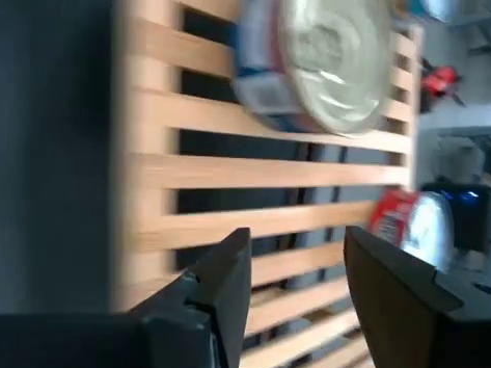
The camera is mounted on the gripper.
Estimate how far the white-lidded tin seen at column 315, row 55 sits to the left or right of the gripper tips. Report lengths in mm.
13mm to the right

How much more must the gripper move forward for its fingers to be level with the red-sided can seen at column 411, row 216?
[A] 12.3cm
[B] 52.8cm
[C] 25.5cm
[A] 12.3cm

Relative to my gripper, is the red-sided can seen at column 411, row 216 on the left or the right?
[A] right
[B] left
[A] right

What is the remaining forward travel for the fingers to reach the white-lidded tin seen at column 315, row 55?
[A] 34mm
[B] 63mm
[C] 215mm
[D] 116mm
[B] 63mm

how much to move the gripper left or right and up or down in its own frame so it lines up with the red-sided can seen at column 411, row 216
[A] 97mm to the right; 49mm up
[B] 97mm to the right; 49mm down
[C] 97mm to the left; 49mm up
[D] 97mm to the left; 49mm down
[B] 97mm to the right; 49mm down

